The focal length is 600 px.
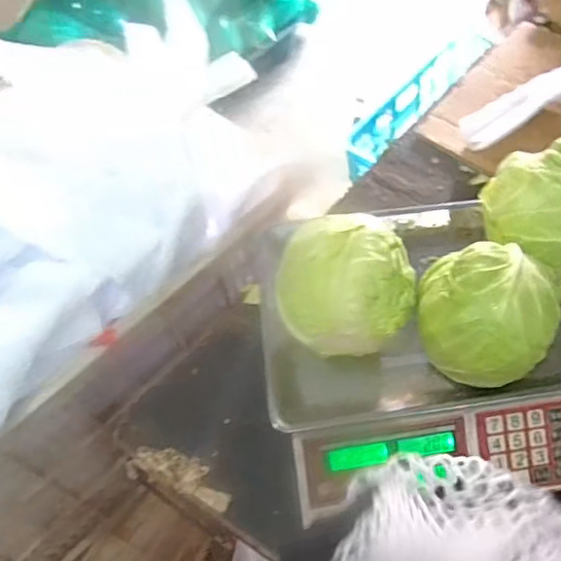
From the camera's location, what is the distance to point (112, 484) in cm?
91.2

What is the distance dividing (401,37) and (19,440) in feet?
8.108

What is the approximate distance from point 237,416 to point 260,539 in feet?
0.448

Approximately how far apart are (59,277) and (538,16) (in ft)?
2.757

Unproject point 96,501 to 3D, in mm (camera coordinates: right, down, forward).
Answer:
(-250, 328, 902)

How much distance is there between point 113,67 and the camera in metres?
0.857

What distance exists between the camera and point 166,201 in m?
0.774

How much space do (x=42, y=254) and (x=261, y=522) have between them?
369mm

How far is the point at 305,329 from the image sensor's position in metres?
0.539

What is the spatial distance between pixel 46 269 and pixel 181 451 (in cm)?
24.0

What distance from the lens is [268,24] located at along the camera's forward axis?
2.189 m

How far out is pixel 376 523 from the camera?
339mm

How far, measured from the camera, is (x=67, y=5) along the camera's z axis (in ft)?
6.713

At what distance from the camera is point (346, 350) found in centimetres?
52.7

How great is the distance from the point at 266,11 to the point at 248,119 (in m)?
0.353

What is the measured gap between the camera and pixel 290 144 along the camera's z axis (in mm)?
2278

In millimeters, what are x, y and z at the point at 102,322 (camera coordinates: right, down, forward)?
(-179, 56, 711)

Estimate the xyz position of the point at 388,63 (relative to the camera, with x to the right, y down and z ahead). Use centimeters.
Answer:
(47.9, -85.0, 254.1)
